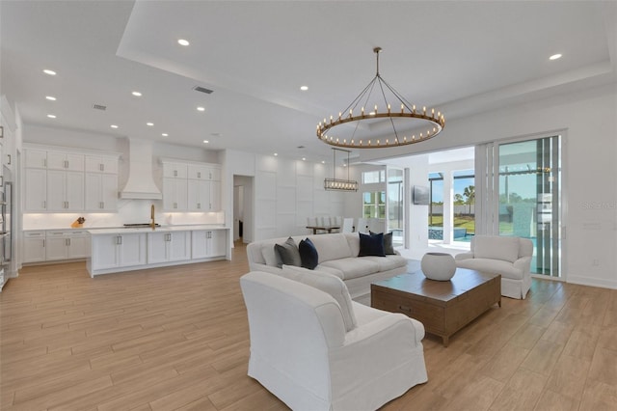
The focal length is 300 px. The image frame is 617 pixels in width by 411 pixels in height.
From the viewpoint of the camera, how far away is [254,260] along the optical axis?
419 centimetres

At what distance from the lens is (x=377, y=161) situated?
8523mm

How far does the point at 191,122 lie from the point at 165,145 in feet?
9.12

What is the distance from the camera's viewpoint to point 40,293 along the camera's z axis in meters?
4.60

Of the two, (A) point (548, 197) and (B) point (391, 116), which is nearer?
(B) point (391, 116)

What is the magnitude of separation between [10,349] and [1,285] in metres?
2.55

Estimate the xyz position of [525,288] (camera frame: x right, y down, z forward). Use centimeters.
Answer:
(316, 121, 433)

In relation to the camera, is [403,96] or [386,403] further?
[403,96]

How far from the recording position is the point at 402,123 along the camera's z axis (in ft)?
22.7

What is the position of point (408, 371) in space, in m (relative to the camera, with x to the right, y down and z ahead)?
(0.71, 1.18, 2.12)

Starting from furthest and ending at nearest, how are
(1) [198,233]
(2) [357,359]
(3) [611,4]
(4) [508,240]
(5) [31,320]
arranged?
(1) [198,233] > (4) [508,240] > (5) [31,320] > (3) [611,4] > (2) [357,359]

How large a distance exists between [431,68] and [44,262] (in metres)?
8.91

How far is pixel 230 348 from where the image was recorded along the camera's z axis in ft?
9.20

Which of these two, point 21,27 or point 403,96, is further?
point 403,96

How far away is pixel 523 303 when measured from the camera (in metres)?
4.02

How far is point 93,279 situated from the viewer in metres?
5.54

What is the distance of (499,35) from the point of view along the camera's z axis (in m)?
3.57

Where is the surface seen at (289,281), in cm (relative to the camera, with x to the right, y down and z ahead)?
(-12, 50, 197)

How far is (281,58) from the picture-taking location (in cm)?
405

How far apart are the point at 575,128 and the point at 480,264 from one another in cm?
298

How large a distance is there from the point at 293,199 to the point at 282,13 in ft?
28.0

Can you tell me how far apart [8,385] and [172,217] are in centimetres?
713

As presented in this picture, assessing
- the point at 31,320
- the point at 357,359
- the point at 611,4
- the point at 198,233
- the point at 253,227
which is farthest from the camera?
the point at 253,227
